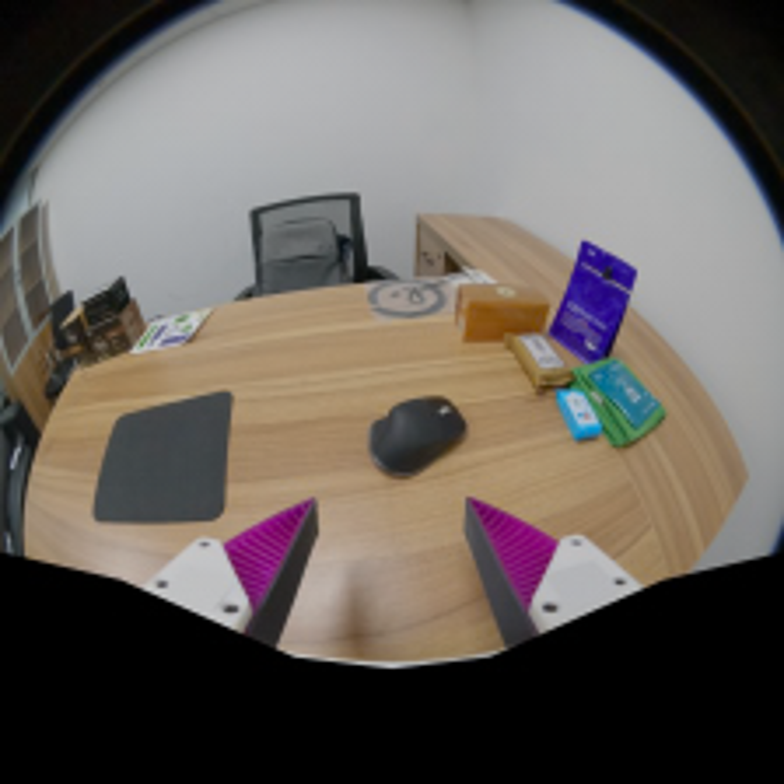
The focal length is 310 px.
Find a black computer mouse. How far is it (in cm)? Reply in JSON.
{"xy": [414, 435], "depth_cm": 31.8}
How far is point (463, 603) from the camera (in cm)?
22.2
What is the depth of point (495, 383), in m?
0.431
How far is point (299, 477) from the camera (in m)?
0.321
